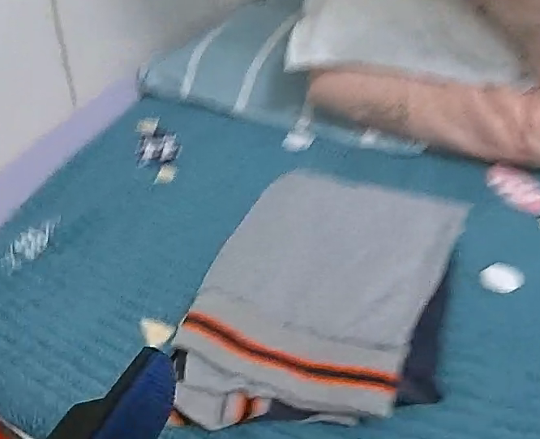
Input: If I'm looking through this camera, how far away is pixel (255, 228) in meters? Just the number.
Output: 0.484
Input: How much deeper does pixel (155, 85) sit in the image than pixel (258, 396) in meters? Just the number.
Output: 0.425
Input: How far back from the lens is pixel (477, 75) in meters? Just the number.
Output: 0.596
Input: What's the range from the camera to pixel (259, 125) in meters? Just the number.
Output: 0.745
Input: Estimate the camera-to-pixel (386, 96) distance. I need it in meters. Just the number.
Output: 0.639
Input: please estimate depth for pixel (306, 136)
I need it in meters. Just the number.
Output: 0.714
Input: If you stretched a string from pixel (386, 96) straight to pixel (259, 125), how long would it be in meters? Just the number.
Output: 0.203
